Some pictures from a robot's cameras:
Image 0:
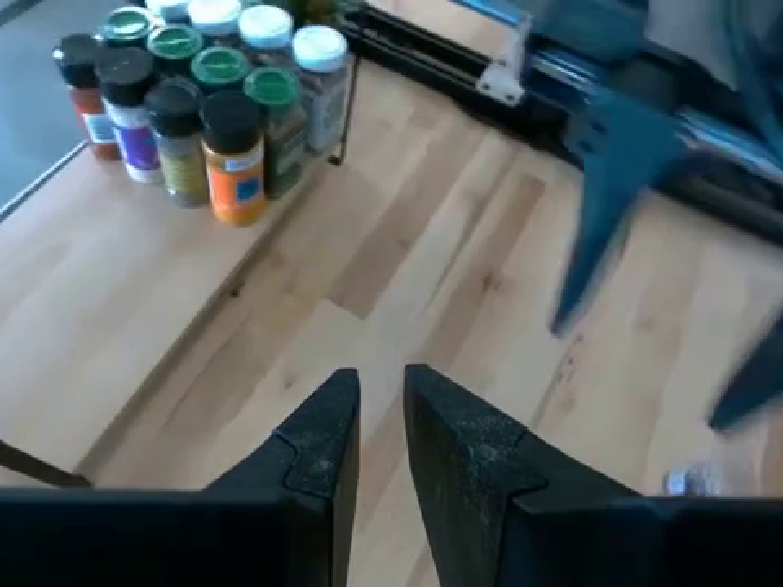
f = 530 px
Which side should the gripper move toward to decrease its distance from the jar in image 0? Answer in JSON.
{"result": "left"}

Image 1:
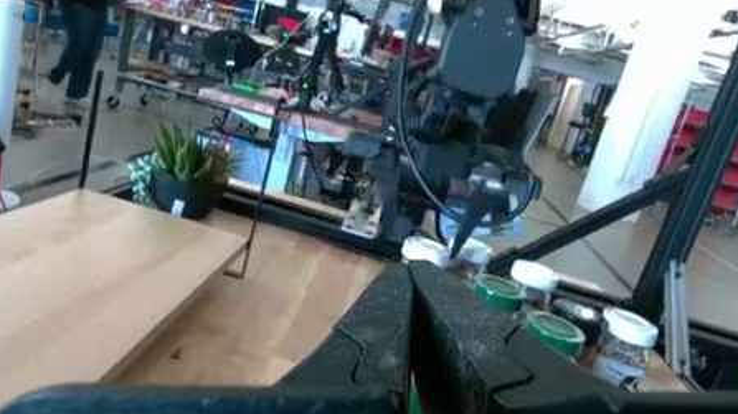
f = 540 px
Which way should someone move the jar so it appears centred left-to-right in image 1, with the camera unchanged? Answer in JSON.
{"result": "left"}

